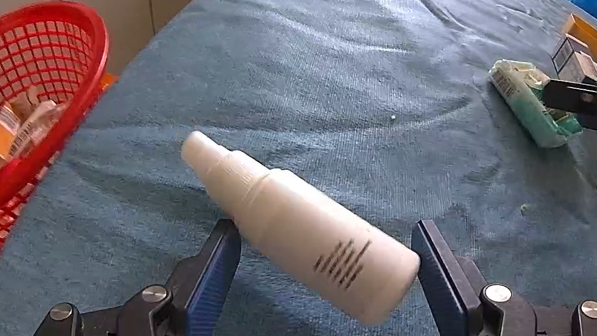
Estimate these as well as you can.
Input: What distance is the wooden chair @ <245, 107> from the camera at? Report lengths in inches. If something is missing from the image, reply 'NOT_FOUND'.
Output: NOT_FOUND
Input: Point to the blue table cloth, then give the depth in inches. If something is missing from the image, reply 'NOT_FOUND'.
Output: <329, 57>, 8.5 in
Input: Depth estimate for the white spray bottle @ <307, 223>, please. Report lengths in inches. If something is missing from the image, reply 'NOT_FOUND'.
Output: 3.9 in
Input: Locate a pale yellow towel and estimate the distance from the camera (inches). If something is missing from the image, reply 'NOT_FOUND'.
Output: NOT_FOUND
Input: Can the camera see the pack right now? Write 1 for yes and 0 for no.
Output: 1
